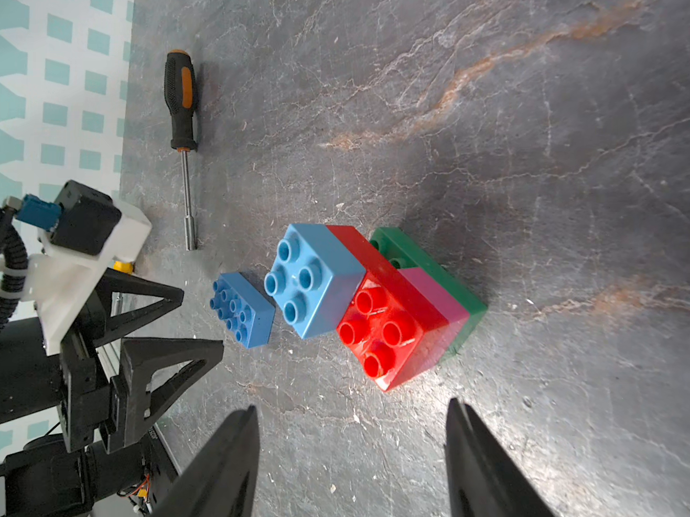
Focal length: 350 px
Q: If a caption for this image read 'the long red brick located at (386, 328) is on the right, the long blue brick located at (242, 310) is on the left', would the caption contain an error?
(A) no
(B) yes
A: (A) no
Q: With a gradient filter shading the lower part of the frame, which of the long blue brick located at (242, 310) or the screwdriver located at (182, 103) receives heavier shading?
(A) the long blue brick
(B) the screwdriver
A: (A) the long blue brick
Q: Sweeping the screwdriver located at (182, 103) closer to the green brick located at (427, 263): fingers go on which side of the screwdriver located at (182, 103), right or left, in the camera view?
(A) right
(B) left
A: (B) left
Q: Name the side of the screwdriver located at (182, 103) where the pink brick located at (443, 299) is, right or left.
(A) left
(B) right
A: (B) right
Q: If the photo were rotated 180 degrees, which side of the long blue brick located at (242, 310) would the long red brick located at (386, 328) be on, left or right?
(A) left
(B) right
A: (A) left
